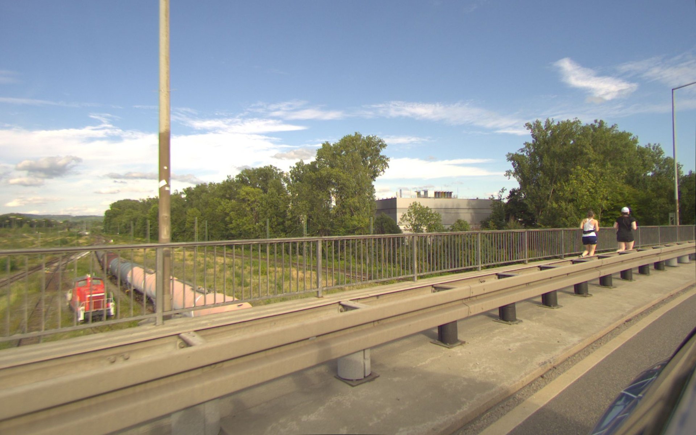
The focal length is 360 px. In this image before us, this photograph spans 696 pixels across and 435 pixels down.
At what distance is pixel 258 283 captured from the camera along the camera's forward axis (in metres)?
55.4

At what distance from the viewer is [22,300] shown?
48.4m

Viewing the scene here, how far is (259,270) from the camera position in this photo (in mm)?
66831

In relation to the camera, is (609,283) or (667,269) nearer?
(609,283)

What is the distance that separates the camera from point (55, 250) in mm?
3801

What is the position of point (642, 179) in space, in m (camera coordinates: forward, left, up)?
(71.98, -59.85, 6.60)

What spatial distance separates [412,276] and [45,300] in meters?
56.1

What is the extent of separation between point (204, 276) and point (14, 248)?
6112 cm

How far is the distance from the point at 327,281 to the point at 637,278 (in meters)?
46.8

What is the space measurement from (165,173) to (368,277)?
6296 cm

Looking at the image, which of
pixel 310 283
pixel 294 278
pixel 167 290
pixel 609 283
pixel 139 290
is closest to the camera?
pixel 609 283

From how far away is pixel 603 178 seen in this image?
60389 millimetres

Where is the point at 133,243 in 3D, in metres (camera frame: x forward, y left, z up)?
(4.28, 2.50, -0.34)

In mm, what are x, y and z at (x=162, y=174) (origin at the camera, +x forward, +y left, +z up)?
(4809, 2418, 503)

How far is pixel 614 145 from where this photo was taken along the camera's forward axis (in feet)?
256

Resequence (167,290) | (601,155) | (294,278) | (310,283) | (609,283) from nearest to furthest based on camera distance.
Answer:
(609,283) < (167,290) < (310,283) < (294,278) < (601,155)

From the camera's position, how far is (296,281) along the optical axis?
57.5 m

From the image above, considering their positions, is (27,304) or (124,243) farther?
(27,304)

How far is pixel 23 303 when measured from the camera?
46944mm

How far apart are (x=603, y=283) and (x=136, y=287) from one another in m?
50.2

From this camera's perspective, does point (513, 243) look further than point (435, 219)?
No

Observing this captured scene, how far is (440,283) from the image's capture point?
60.9m

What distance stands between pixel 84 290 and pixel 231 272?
2744cm
